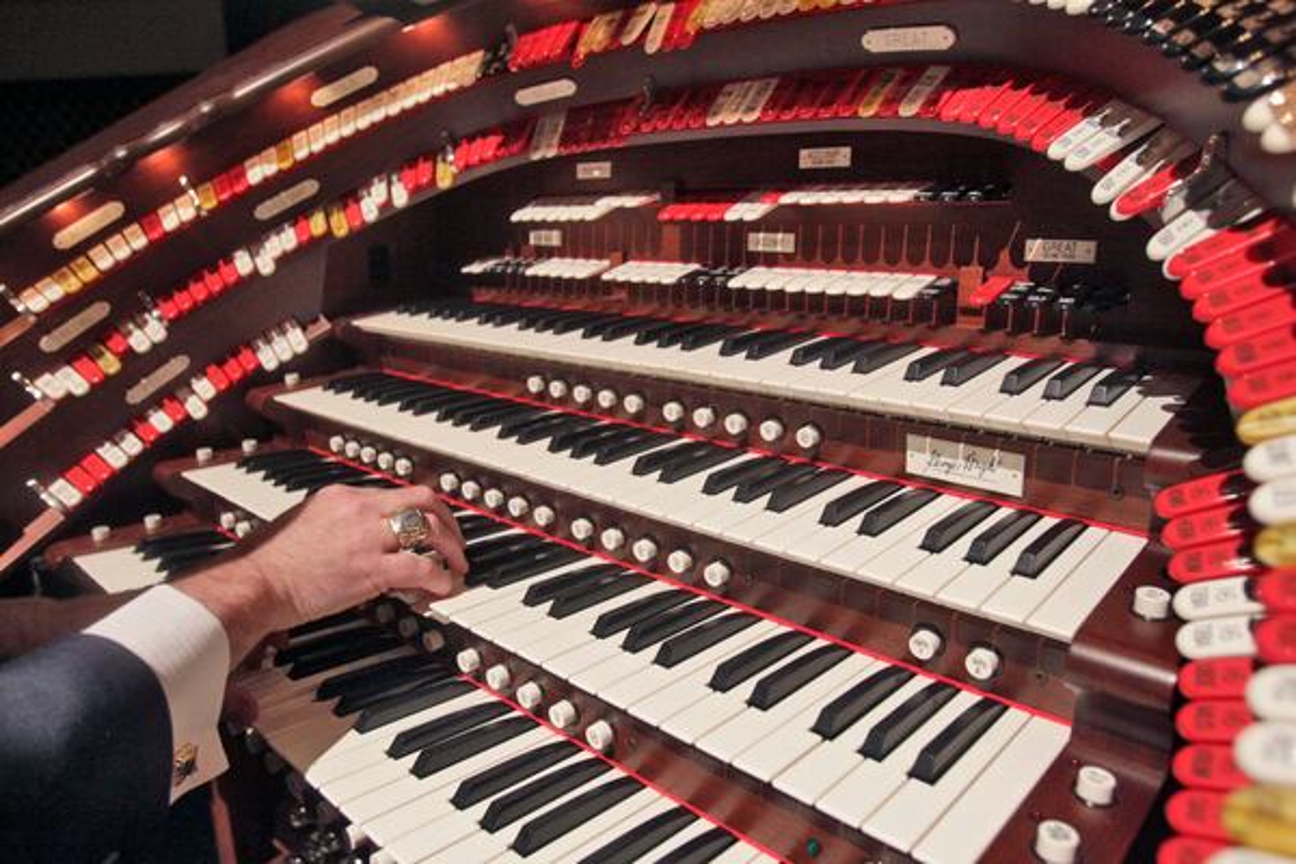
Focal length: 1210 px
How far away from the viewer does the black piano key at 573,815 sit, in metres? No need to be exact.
~0.63 metres
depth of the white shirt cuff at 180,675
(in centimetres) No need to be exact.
~55 centimetres
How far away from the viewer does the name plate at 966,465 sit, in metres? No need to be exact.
~0.70 metres
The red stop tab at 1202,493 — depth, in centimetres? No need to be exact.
~55 centimetres
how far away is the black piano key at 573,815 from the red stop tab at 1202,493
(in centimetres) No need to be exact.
~35 centimetres
